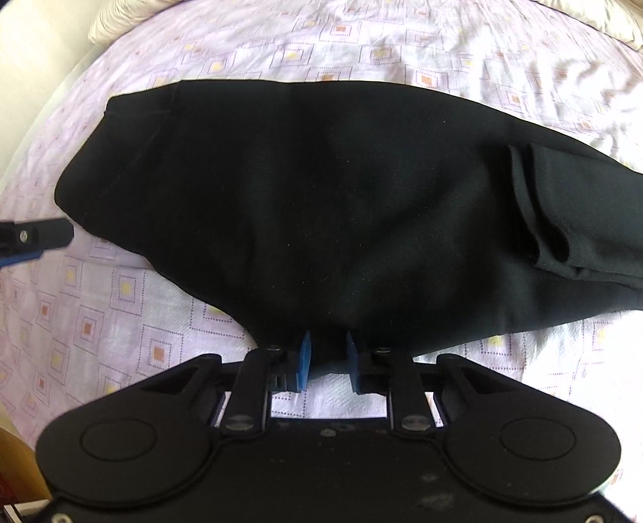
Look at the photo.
<question>Give me the depth of pixel [489, 134]. Reply in plain English.</question>
<answer>Relative to the camera, pixel [489, 134] sits at a depth of 178 mm.</answer>
<question>Give me the depth of pixel [253, 107]. Reply in plain English.</question>
<answer>Relative to the camera, pixel [253, 107] sits at a depth of 210 mm.</answer>
<question>Give me the depth of the pants at [342, 201]. Reply in plain English.</question>
<answer>Relative to the camera, the pants at [342, 201] sits at a depth of 175 mm.</answer>
<question>Give me the depth of pixel [365, 185]. Reply in plain English.</question>
<answer>Relative to the camera, pixel [365, 185] sits at a depth of 176 mm.</answer>
<question>Give me the depth of pixel [197, 92]. Reply in plain English.</question>
<answer>Relative to the camera, pixel [197, 92] sits at a depth of 226 mm.</answer>
<question>Give me the depth of pixel [517, 450]. Reply in plain English.</question>
<answer>Relative to the camera, pixel [517, 450] sits at a depth of 41 mm.</answer>
<question>Next, the distance between pixel [253, 107] and the pants at [342, 201]. Reply in plain English.</question>
<answer>Measured in 3D, the distance from pixel [253, 107] to the pants at [342, 201] is 116 mm.</answer>
